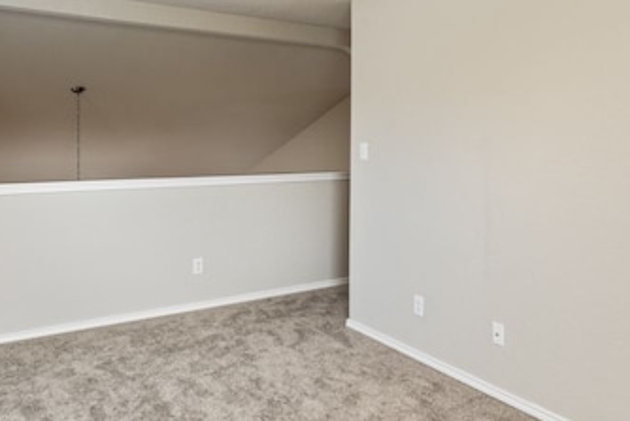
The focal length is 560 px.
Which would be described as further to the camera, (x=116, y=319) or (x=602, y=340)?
(x=116, y=319)

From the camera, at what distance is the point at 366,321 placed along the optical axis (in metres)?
3.90

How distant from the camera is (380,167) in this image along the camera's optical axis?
12.1 feet

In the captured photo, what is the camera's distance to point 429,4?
320 centimetres

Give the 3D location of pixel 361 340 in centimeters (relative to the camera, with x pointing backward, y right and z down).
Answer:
(-378, 30, 83)

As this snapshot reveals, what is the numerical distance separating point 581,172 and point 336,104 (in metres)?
4.30

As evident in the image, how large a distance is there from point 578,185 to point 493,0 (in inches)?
41.1

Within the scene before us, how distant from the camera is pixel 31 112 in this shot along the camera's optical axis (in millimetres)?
5119

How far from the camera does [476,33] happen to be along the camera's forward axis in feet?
9.63

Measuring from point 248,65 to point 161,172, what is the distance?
6.57 ft

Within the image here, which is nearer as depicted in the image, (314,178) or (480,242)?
(480,242)

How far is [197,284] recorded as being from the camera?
434 centimetres

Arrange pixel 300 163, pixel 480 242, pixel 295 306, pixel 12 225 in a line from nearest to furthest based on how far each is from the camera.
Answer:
pixel 480 242
pixel 12 225
pixel 295 306
pixel 300 163

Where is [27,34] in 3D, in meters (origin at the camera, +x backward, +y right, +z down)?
(-4.10, -2.20, -1.34)

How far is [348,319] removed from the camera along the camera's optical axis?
13.4ft

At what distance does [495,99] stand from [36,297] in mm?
3126

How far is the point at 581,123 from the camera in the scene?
2517mm

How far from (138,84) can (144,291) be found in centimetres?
201

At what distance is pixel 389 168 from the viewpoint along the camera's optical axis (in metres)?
3.61

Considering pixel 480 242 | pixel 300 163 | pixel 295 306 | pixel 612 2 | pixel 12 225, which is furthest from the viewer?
pixel 300 163

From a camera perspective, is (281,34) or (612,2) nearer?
(612,2)

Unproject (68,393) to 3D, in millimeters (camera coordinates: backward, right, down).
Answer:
(-2985, -1272, 928)

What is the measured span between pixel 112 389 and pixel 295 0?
2.68 m
